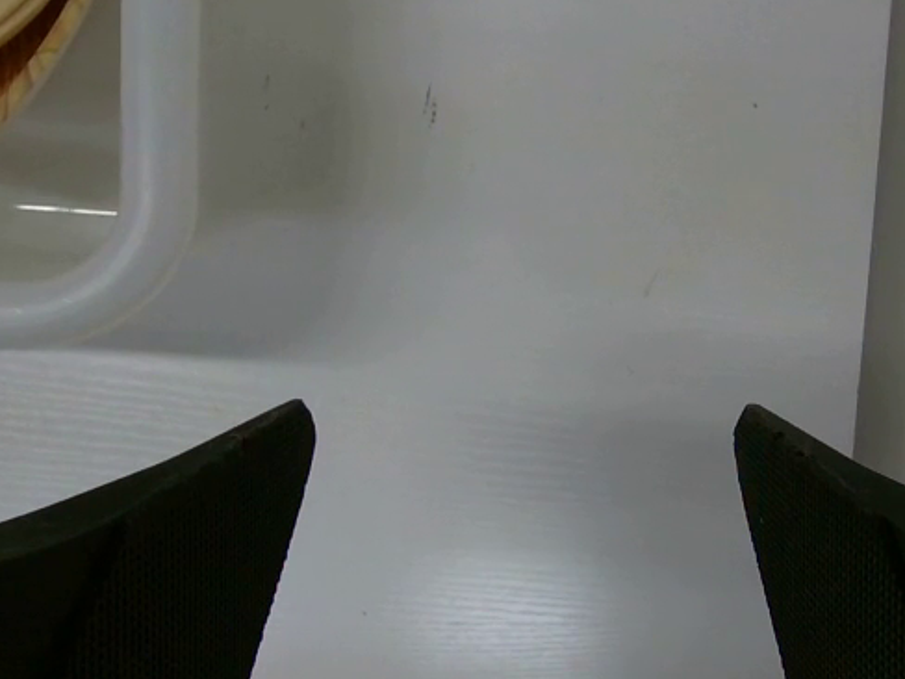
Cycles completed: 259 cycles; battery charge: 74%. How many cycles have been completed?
A total of 259 cycles have been completed.
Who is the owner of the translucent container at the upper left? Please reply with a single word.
Unknown
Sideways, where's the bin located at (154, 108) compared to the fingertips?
Left by 10 cm
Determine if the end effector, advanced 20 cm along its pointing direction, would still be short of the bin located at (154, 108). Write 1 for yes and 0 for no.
0
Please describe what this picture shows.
The picture shows a pale, slightly marked surface viewed from above, with two dark textured gripper fingers at the lower edges and the corner of a translucent container holding a partly visible wood-coloured item at the upper left.
